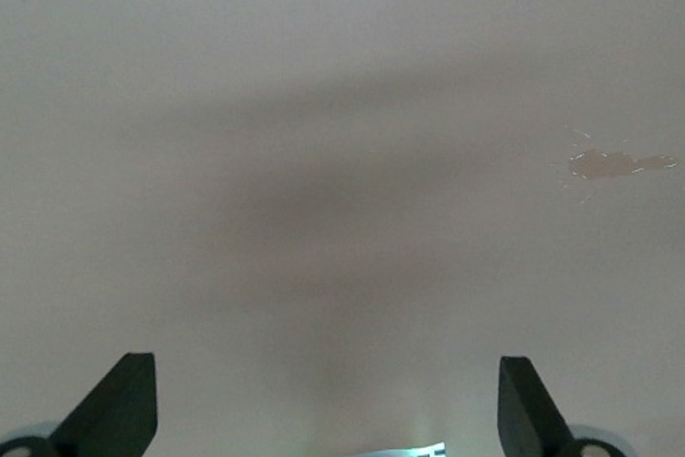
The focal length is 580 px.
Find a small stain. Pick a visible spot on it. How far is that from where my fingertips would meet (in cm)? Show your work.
Where the fingertips would meet: pixel (330, 369), depth: about 16.4 cm
Small stain: pixel (594, 164), depth: about 58.7 cm
Forward = object depth - fingertip depth = 58.7 - 16.4 = 42.3 cm
Right of the fingertips: about 24.0 cm
Down from the fingertips: about -4.7 cm
Distance = sqrt(forward^2 + right^2 + down^2) = sqrt(42.3^2 + 24.0^2 + (-4.7)^2) = 48.9 cm
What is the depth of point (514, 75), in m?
0.55
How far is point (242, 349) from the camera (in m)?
0.63
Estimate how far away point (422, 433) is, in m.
0.68
